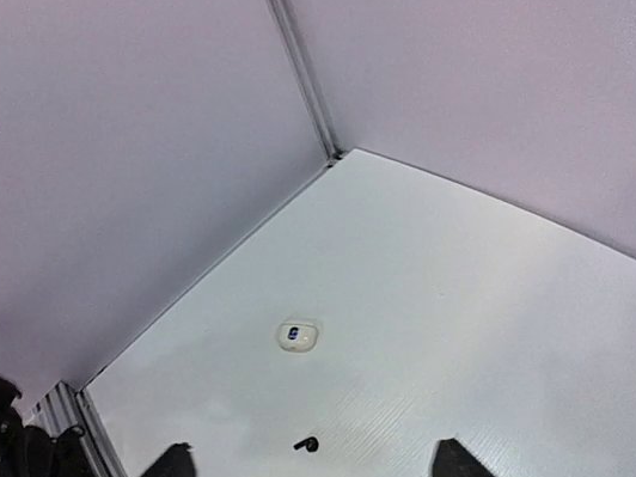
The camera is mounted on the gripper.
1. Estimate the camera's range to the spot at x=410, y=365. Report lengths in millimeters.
478 mm.
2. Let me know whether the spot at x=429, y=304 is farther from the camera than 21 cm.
Yes.
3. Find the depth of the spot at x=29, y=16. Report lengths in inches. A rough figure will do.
Roughly 16 in from the viewpoint.
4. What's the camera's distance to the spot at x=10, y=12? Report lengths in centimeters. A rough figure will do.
About 38 cm.
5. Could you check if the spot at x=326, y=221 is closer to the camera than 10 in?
No.
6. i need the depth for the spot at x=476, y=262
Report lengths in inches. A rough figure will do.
About 22 in.
